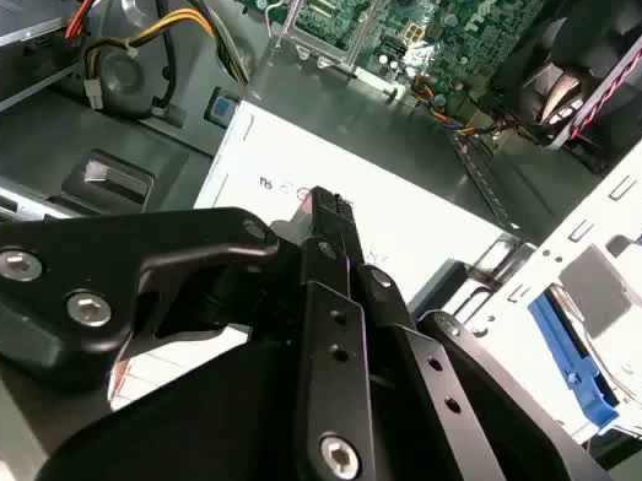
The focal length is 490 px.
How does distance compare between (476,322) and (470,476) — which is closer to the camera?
(470,476)

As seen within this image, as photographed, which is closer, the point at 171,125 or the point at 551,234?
the point at 551,234

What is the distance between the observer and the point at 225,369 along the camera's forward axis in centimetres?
8.0

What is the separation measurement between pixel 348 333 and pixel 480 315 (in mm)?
158

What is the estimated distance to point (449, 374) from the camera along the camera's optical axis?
9.4 cm

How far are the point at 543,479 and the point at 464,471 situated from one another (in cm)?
2.8

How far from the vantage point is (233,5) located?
30.7 centimetres

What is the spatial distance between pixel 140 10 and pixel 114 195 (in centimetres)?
16.0

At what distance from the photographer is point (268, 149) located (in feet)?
0.659

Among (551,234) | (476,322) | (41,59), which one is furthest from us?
(41,59)

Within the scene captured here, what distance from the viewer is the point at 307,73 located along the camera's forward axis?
0.274m

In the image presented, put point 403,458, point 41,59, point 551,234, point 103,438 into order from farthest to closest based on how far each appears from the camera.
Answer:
point 41,59, point 551,234, point 403,458, point 103,438

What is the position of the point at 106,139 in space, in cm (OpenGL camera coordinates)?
(-14.1, 6.6, -31.2)

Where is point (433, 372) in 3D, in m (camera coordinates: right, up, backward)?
(0.021, -0.025, -0.091)

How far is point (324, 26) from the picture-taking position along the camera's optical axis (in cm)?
30.1

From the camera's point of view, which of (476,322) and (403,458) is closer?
(403,458)

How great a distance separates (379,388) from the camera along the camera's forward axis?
93 millimetres

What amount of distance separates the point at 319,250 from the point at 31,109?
0.265 meters

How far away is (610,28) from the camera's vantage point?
20.3 centimetres

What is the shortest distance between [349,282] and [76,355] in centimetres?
6.6

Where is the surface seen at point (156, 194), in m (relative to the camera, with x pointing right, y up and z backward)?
(-0.099, 0.028, -0.287)

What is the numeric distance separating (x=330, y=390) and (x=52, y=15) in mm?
283

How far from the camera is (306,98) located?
233 millimetres
